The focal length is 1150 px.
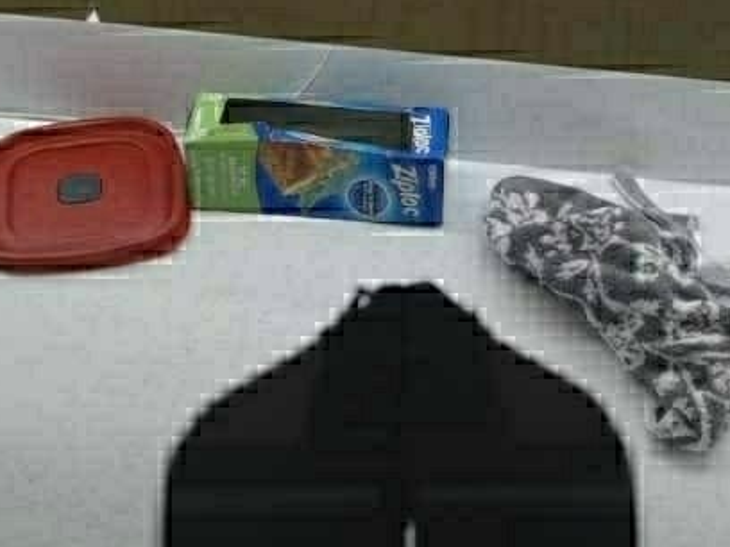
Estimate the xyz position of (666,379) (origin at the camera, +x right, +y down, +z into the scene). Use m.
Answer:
(0.182, 0.065, 0.687)

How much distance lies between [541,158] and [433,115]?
99 mm

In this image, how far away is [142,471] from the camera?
2.231 feet

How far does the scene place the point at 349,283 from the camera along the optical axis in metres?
0.78

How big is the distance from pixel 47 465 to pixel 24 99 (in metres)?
0.34

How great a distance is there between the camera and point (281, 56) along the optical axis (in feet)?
2.71

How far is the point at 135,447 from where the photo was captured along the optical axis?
69.3 cm

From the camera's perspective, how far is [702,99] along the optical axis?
31.33 inches

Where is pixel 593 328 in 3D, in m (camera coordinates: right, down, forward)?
(0.150, 0.036, 0.750)

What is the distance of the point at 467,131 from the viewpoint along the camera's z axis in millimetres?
853

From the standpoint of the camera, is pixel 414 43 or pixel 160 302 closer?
pixel 414 43

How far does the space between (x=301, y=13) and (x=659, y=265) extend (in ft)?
1.18

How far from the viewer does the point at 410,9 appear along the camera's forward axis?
42.0 cm

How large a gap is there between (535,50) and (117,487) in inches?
15.09

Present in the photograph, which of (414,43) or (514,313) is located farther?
(514,313)

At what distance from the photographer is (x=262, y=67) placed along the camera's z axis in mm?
844

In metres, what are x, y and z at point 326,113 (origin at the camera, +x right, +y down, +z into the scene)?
(-0.027, -0.113, 0.814)

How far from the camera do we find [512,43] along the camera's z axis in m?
0.42

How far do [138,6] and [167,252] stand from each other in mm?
382

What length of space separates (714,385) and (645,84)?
0.23m
